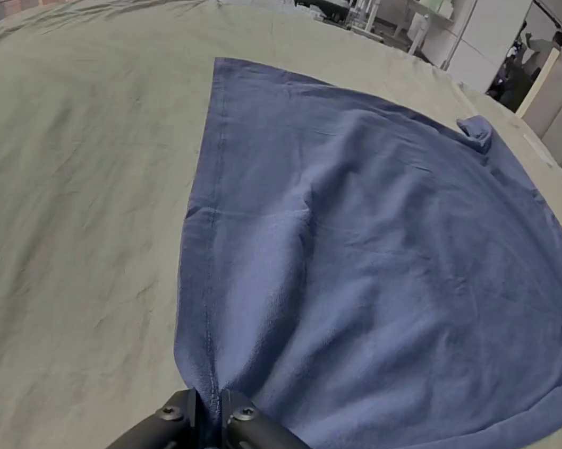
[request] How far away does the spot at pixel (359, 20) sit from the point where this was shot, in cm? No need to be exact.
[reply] 367 centimetres
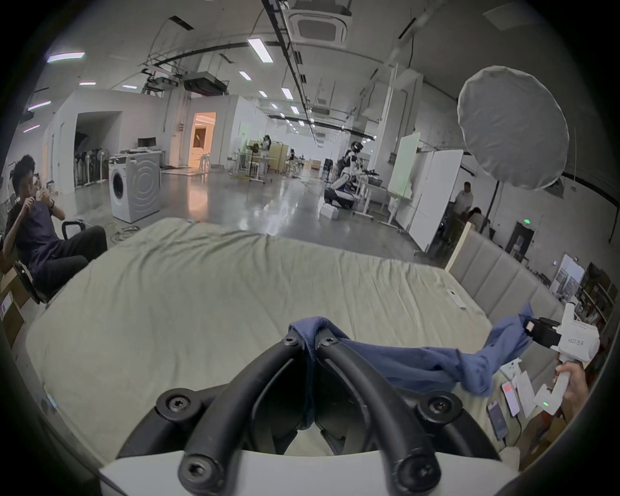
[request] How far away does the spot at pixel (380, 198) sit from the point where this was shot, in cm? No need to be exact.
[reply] 522 centimetres
